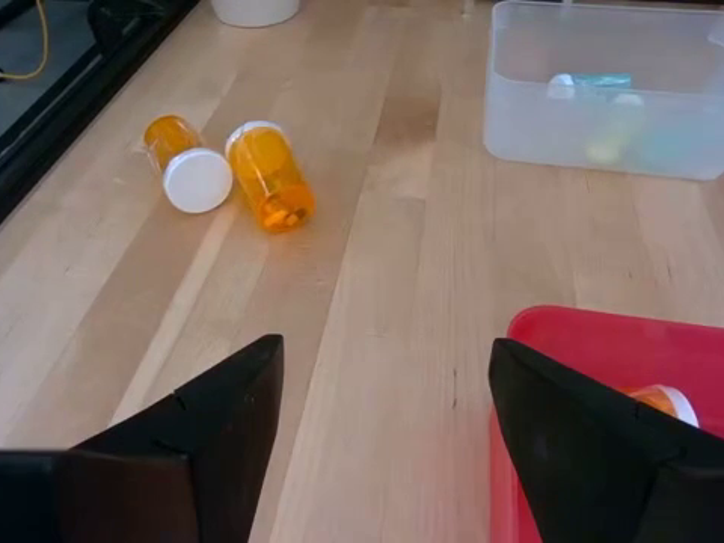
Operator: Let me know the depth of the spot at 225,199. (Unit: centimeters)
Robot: 34.5 cm
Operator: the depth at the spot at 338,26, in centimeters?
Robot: 51.8 cm
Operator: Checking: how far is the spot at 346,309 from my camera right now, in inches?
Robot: 11.3 in
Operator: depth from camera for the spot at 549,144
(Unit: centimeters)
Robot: 35.6 cm
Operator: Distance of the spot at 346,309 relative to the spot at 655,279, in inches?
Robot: 7.5 in
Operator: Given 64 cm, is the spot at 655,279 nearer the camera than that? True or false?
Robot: true
